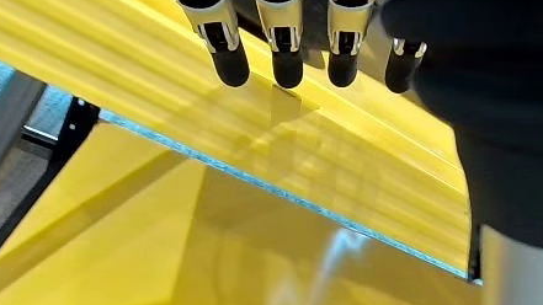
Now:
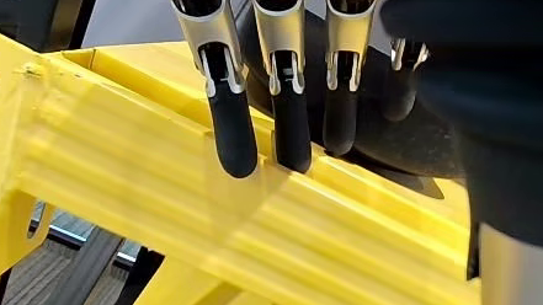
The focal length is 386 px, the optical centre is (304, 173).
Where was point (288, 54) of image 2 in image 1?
moved
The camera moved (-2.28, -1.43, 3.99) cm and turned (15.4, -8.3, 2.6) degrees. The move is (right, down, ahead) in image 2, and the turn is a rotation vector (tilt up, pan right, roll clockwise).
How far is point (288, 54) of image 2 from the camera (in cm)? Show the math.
Same point in image 1: it moved, so can't triangulate
Depth ≈ 13.2 cm
